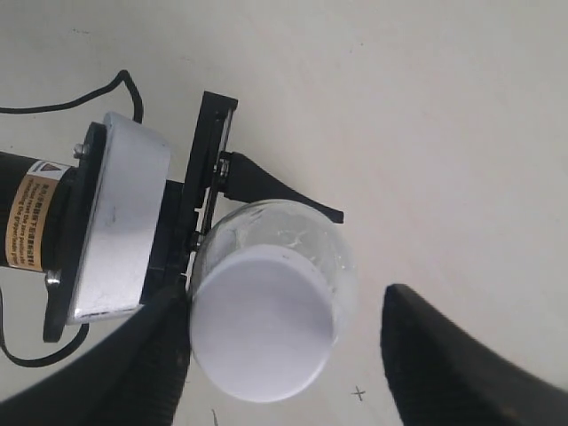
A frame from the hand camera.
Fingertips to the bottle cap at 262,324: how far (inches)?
About 0.3 in.

